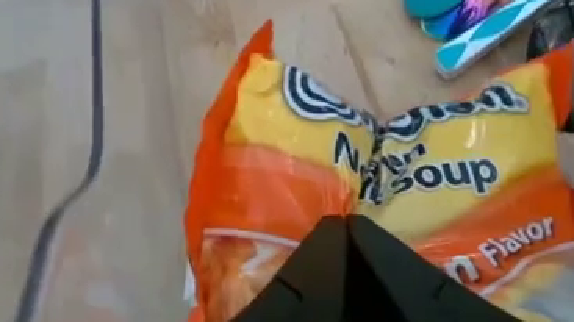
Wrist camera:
> depth from camera for point x=16, y=33
Report lengths in millimetres. Tell me briefly.
Measured from the camera, point x=16, y=33 is 261 mm away.
> depth from camera for point x=194, y=133
Report lengths in millimetres. Tell me briefly.
Measured from the camera, point x=194, y=133 is 210 mm away.
> depth from camera for point x=121, y=316
Report lengths in millimetres. Tell me briefly.
Measured from the camera, point x=121, y=316 is 178 mm away.
> depth from camera for point x=512, y=252
Report lengths in millimetres. Tell me briefly.
Measured from the camera, point x=512, y=252 is 112 mm away.
> depth from camera for point x=82, y=146
Report lengths in millimetres. Tell me briefly.
Measured from the camera, point x=82, y=146 is 217 mm away.
> depth from camera for point x=165, y=128
Report lengths in millimetres. Tell me briefly.
Measured from the camera, point x=165, y=128 is 214 mm away.
> Can you tell how far point x=394, y=188 is from the camera in millimetres? Tell me briefly.
From where the picture was taken, point x=394, y=188 is about 119 mm away.
